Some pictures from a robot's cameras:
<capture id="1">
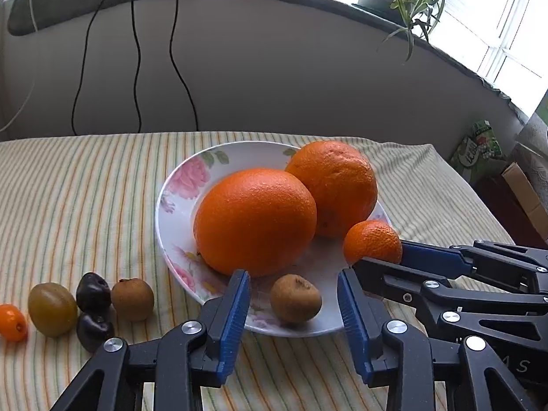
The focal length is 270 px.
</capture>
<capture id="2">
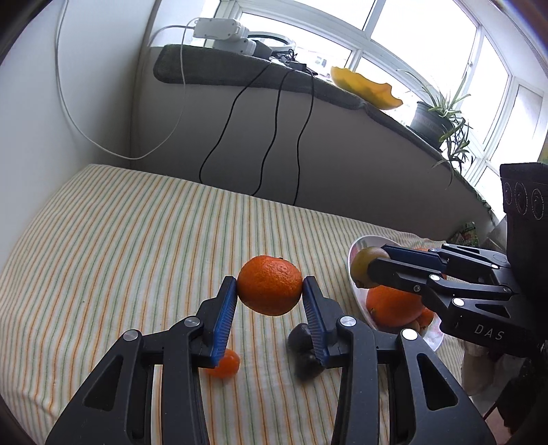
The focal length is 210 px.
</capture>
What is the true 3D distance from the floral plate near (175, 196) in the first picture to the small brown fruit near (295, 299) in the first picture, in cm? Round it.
Around 11 cm.

